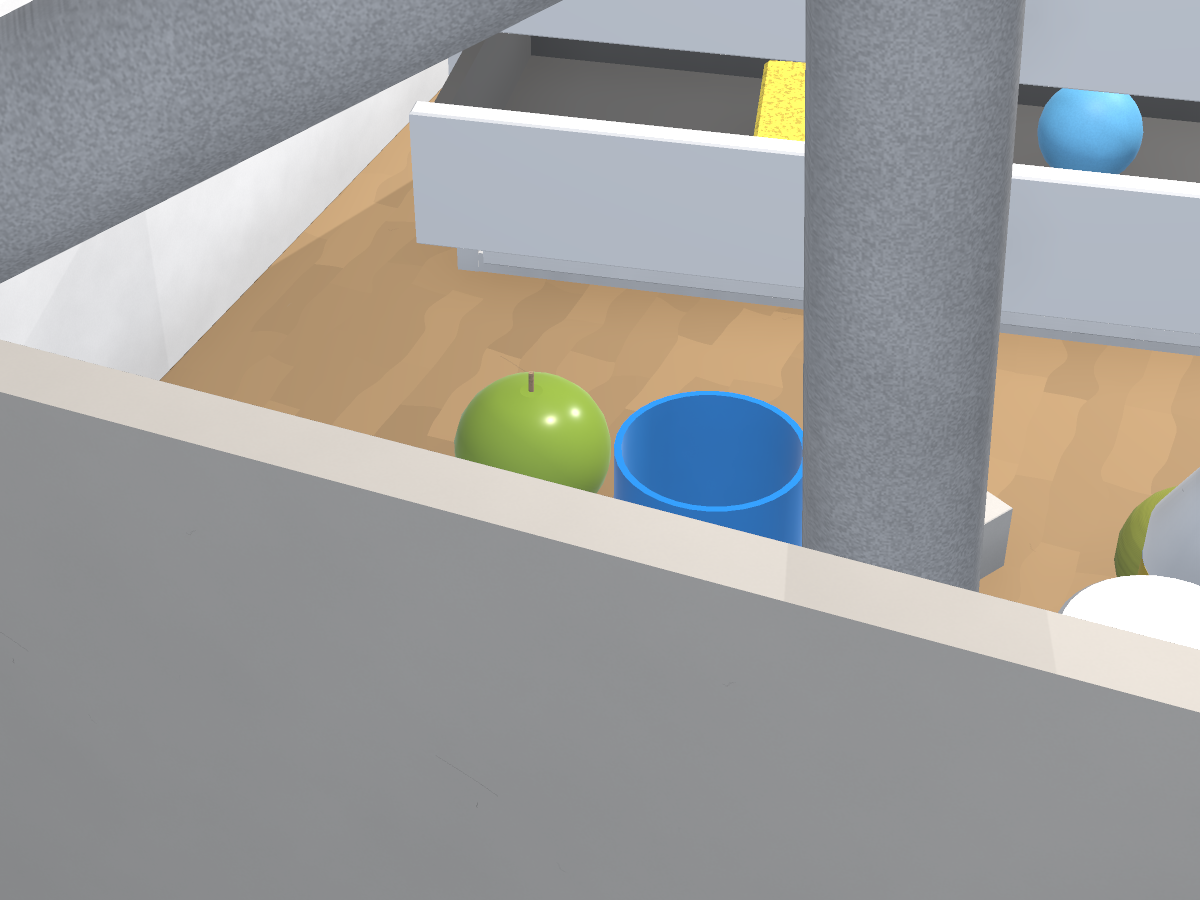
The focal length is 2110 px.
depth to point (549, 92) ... 1106 millimetres.
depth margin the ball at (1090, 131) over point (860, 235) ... 465 millimetres.
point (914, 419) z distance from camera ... 567 millimetres.
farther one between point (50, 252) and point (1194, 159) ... Point (1194, 159).
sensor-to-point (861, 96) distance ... 511 millimetres.
